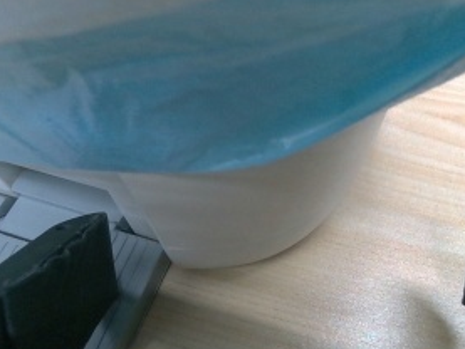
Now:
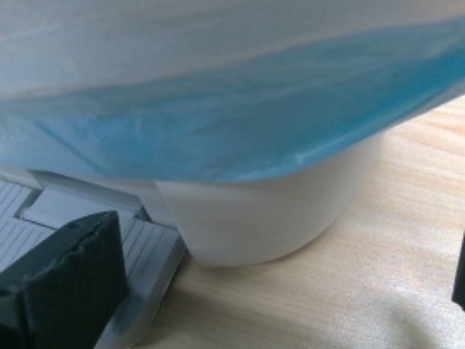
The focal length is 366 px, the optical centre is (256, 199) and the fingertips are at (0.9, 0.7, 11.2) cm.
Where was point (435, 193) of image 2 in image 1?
[434, 187]
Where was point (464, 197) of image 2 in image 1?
[464, 191]
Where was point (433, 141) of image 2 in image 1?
[431, 132]
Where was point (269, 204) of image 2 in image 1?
[255, 200]
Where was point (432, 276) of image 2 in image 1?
[432, 276]
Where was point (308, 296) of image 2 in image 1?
[298, 299]
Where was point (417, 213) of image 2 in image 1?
[415, 209]
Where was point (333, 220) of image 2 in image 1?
[325, 216]
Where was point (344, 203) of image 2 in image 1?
[337, 198]
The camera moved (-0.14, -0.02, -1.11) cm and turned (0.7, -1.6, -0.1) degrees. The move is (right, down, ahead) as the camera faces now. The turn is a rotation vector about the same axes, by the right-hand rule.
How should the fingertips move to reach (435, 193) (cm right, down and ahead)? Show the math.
Same point in image 1: (434, 187)
Lens distortion: small
With the camera's turn undone = (434, 187) rotated by (-0.7, 1.6, 0.1) degrees = (447, 192)
Shift in x = 447 - 435 = 12 px
Pixels from centre = 447 - 256 = 191 px
Depth = (focal length * move right - pixels from centre * move ahead) / shift = (366 * (-0.14) - 191 * (-1.11)) / 12 = (-51.24 - (-212.01)) / 12 = 160.77 / 12 = 13.4 cm
Right of the camera = (x - centre x) * depth / focal length = (435 - 256) * 13.4 / 366 = 6.6 cm
Down from the camera = (y - centre y) * depth / focal length = (193 - 199) * 13.4 / 366 = -0.2 cm
Offset = (right, down, depth) - fingertips = (6.6, -0.2, 13.4) - (0.9, 0.7, 11.2) = (5.7, -0.9, 2.2) cm
Would closing now pinch that exact spot? no
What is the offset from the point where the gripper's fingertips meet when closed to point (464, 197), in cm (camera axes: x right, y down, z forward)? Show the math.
Same point in image 1: (464, 191)
Lens distortion: small
With the camera's turn undone = (464, 191) rotated by (-0.7, 1.6, 0.1) degrees = (478, 196)
Shift in x = 478 - 464 = 14 px
Pixels from centre = 478 - 256 = 222 px
Depth = (focal length * move right - pixels from centre * move ahead) / shift = (366 * (-0.14) - 222 * (-1.11)) / 14 = (-51.24 - (-246.42)) / 14 = 195.18 / 14 = 13.9 cm
Right of the camera = (x - centre x) * depth / focal length = (464 - 256) * 13.9 / 366 = 7.9 cm
Down from the camera = (y - centre y) * depth / focal length = (197 - 199) * 13.9 / 366 = -0.1 cm
Offset = (right, down, depth) - fingertips = (7.9, -0.1, 13.9) - (0.9, 0.7, 11.2) = (7.0, -0.8, 2.7) cm
Would closing now pinch that exact spot? no
